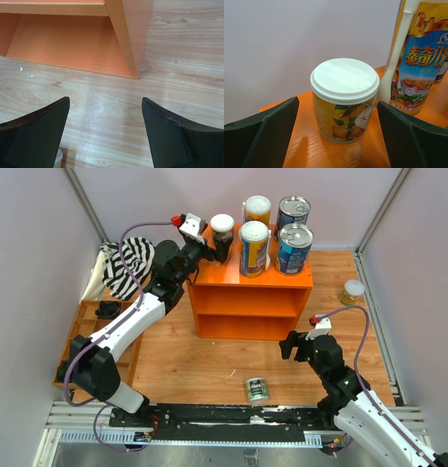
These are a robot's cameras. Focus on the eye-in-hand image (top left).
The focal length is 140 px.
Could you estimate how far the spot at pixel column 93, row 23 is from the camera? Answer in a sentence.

The spot at pixel column 93, row 23 sits about 30.2 cm away.

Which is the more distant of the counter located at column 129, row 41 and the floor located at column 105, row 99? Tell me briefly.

Farther: the floor

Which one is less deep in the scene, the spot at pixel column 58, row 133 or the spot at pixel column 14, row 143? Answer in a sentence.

It's the spot at pixel column 14, row 143.

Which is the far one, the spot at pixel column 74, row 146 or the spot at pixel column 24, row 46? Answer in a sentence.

The spot at pixel column 24, row 46 is further.

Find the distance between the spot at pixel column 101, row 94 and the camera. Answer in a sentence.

I'd say 27.0 cm.

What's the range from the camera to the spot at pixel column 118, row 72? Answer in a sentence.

Its depth is about 26.1 cm.

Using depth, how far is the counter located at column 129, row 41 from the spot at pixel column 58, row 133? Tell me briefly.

Approximately 10.4 cm.

